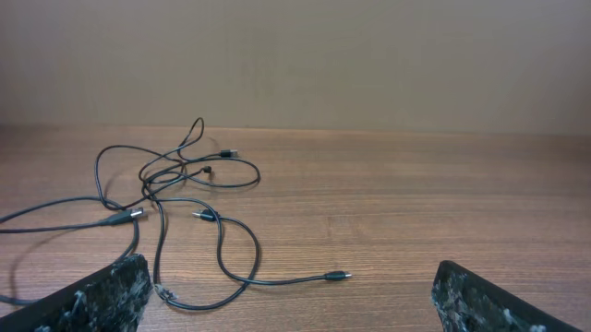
Q1. What advance is still needed to bring the fingertips level with the small plug at <335, 276>?
A) 647 mm
B) 309 mm
C) 147 mm
D) 1355 mm
A1. C

Q2. Could you tell me how far to the left or right the small plug at <335, 276> is from the fingers?
A) right 39 mm
B) left 39 mm
A2. A

Q3. up or down in the picture so the gripper points at the small plug at <335, 276>
A) down
B) up
A3. A

